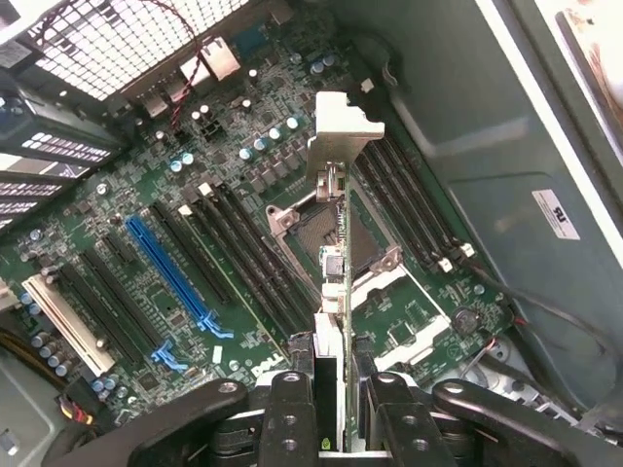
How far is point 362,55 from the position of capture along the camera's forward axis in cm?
28.3

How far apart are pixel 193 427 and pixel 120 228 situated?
23.0 centimetres

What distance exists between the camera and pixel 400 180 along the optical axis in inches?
11.57

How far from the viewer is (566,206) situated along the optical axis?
18.5 cm

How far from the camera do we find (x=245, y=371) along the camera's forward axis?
301 mm

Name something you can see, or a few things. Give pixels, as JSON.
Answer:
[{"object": "gpu", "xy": [337, 234]}]

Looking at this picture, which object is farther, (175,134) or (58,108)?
(175,134)

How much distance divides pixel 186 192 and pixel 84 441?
7.06 inches

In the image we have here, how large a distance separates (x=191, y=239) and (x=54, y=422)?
0.16 m

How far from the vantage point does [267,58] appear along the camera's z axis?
27.9 cm

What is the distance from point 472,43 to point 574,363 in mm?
238

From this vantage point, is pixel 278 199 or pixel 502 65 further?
pixel 278 199

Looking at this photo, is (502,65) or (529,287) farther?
(529,287)

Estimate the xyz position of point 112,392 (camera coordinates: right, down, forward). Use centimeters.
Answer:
(-15.3, 11.9, 29.3)

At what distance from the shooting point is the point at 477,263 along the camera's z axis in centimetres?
28.7

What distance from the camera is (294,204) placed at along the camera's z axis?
28.7cm

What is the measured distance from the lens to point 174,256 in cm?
28.7

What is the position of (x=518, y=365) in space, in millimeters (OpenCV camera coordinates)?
(187, 114, 341)
